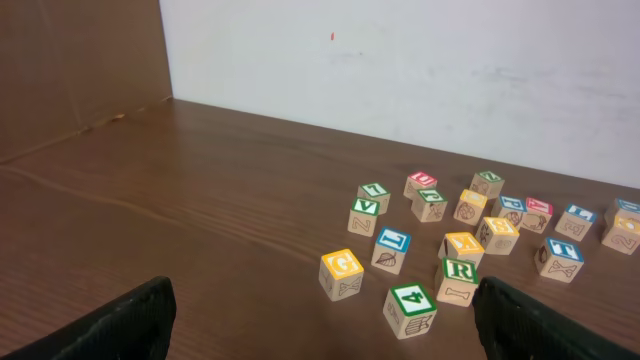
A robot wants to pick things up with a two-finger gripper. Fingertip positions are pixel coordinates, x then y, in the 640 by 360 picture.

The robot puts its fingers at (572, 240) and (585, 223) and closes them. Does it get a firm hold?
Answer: Yes

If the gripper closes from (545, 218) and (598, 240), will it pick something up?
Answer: Yes

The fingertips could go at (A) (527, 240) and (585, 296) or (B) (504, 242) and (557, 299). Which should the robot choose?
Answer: A

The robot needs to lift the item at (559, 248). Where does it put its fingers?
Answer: [[526, 258], [580, 272]]

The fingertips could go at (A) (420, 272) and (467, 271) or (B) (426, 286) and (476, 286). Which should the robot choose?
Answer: B

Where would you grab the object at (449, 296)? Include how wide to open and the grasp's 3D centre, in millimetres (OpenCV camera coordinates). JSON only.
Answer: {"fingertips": [[424, 281], [480, 292]], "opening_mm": 53, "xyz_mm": [124, 102, 310]}

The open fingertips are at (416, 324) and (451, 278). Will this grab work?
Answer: No

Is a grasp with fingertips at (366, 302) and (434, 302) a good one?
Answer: Yes

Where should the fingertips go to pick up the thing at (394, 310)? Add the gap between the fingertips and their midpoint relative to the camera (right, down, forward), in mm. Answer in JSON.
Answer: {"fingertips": [[369, 327], [447, 315]], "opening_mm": 72, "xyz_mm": [74, 119, 273]}

